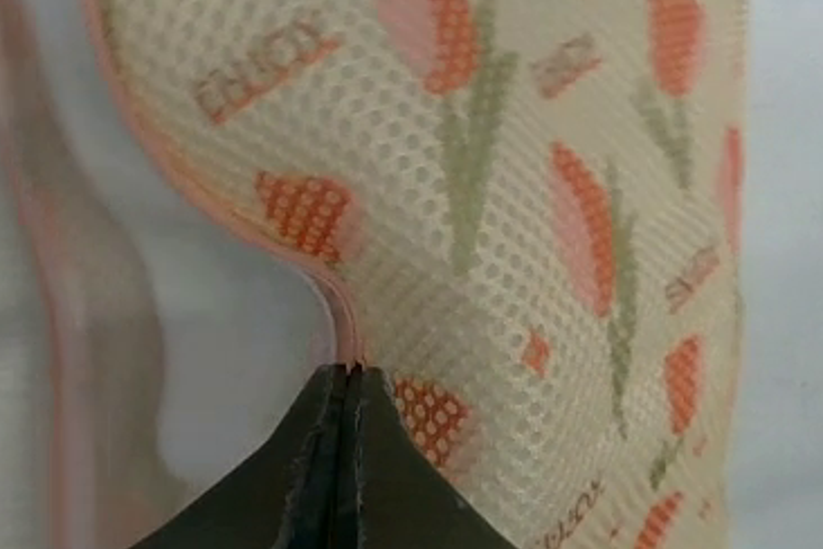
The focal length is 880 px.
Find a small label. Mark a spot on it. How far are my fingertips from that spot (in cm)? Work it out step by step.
Where the fingertips would meet: at (361, 377), depth ≈ 14.8 cm
Small label: at (288, 50), depth ≈ 14.9 cm
Forward = object depth - fingertip depth = 14.9 - 14.8 = 0.1 cm
Right of the fingertips ≈ -1.2 cm
Down from the fingertips ≈ -5.5 cm
Distance = √(forward² + right² + down²) = √(0.1² + (-1.2)² + (-5.5)²) = 5.6 cm
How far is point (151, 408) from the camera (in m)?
0.202
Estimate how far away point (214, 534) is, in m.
0.079
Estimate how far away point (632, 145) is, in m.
0.193
